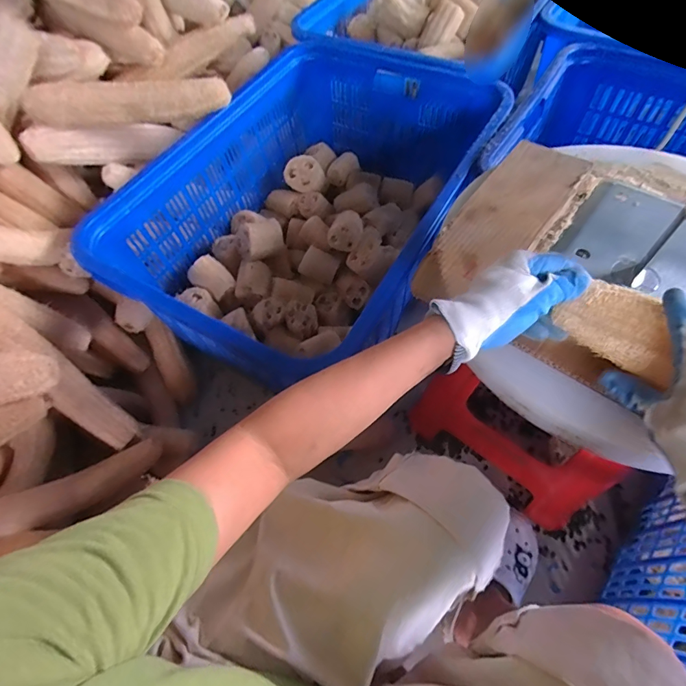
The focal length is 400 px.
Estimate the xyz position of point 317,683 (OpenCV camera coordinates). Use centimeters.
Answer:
(-2.3, 30.6, 36.1)

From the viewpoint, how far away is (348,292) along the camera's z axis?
0.946m

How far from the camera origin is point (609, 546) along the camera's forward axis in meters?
0.790

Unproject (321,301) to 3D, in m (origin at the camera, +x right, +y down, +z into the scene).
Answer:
(-0.054, -0.104, 1.002)

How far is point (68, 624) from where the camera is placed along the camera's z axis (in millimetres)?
176

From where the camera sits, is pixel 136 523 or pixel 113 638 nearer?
pixel 113 638

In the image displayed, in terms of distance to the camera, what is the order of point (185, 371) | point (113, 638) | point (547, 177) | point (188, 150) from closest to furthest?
point (113, 638) < point (547, 177) < point (188, 150) < point (185, 371)

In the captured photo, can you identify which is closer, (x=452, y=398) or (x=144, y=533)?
(x=144, y=533)

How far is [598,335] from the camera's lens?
36.9 centimetres

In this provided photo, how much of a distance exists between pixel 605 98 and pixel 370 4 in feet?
2.764

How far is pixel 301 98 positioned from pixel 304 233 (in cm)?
40.9

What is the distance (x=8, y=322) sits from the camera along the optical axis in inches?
26.76

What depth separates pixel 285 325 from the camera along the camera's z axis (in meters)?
0.908

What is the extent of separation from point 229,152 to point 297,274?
1.088 ft

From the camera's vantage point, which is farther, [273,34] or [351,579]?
[273,34]

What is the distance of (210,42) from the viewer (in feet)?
3.519

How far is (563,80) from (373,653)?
1211 mm

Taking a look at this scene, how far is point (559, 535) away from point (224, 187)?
3.488 feet

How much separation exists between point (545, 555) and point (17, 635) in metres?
0.850

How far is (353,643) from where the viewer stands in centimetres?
34.6

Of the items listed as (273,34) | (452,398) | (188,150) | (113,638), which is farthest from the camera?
(273,34)

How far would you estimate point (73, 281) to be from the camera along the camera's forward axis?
2.760 feet

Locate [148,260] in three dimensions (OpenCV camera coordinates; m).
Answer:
(-0.442, -0.188, 0.916)
